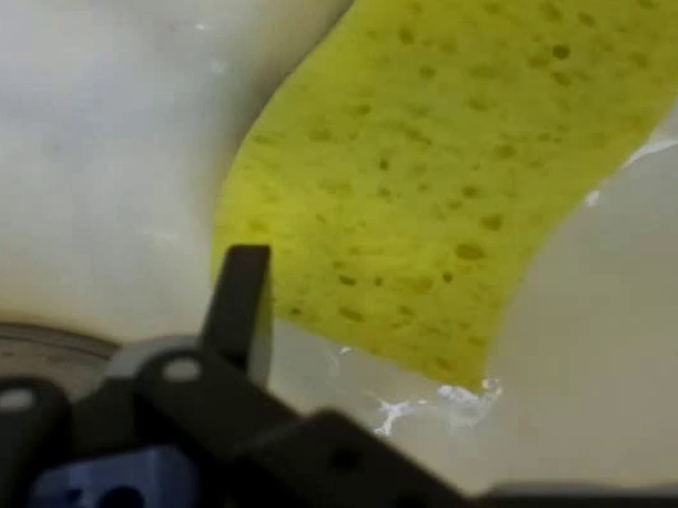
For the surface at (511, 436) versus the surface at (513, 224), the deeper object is the surface at (511, 436).
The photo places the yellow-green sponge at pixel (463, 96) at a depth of twenty centimetres.
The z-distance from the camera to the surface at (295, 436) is ten centimetres.
